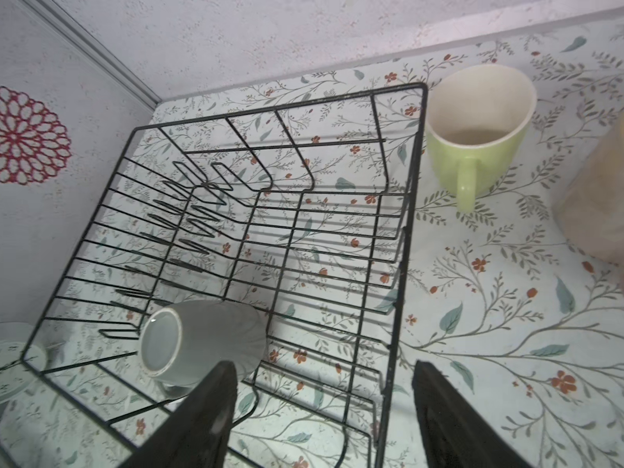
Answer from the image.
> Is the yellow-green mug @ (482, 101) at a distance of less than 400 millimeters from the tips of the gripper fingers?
Yes.
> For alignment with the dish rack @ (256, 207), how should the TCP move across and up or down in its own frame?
104 millimeters to the left / 57 millimeters down.
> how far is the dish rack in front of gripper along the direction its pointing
295 millimeters.
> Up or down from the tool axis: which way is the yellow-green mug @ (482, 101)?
Up.
